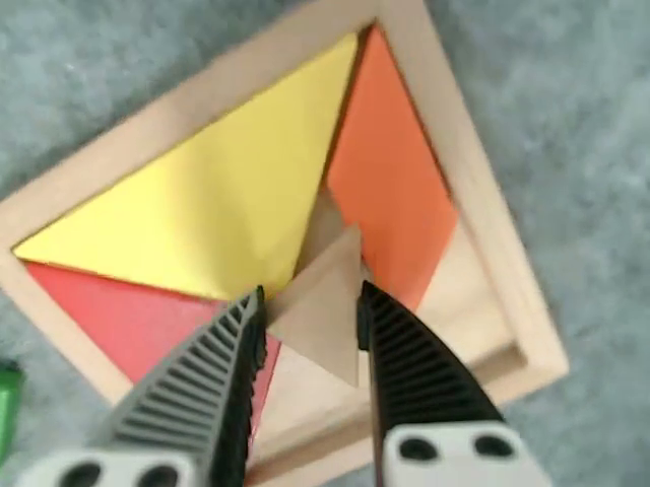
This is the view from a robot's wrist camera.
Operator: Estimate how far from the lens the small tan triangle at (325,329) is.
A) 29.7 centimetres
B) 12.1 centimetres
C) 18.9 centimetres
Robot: B
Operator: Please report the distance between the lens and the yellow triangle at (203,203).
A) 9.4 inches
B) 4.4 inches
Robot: B
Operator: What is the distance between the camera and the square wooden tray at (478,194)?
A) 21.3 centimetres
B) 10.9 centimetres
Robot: B
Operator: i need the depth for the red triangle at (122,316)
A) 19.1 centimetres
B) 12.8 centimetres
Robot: B
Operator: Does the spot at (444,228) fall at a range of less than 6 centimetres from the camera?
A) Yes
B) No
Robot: B
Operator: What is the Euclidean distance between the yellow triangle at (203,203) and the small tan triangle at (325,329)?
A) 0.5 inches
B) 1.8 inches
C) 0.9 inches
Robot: B
